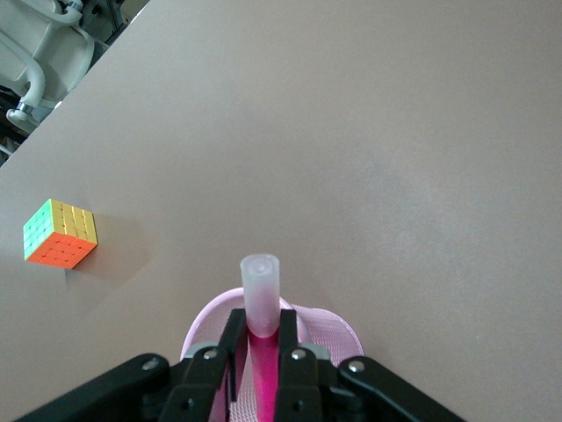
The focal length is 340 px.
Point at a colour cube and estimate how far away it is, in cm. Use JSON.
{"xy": [59, 235], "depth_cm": 41.2}
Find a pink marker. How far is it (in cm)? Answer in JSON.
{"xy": [260, 268], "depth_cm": 13.8}
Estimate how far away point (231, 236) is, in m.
0.342
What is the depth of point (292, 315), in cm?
15.4
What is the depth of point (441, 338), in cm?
22.5
